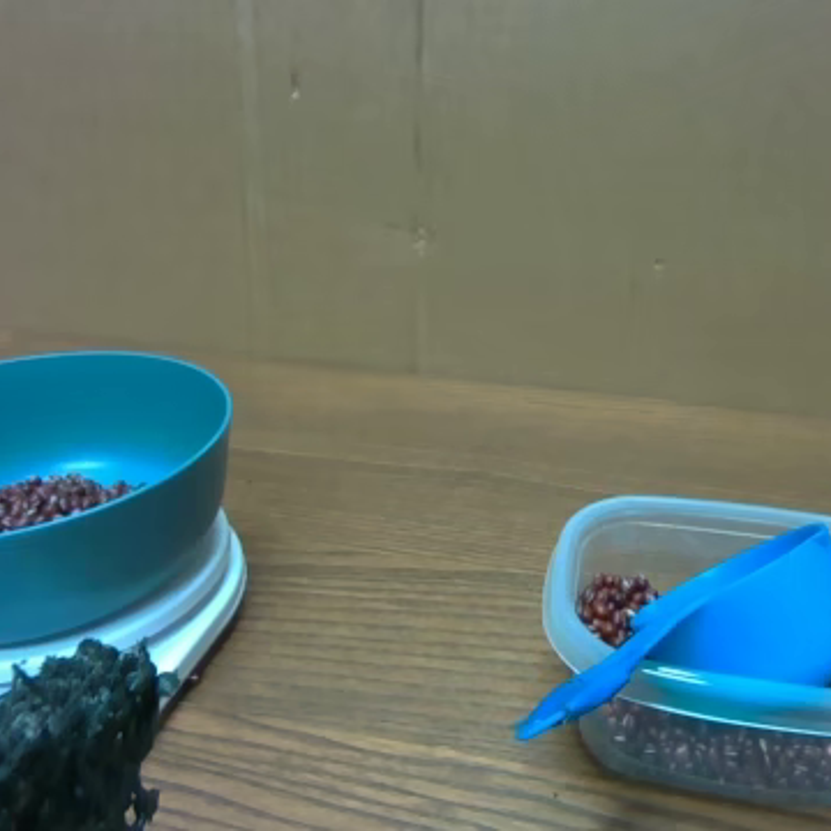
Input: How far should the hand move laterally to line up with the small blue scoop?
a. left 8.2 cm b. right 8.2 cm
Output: b
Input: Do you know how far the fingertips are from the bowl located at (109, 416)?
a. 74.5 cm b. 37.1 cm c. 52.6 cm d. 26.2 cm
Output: b
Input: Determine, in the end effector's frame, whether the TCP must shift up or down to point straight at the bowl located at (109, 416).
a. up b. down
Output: b
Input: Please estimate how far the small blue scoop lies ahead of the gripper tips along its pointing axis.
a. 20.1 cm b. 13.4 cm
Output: b
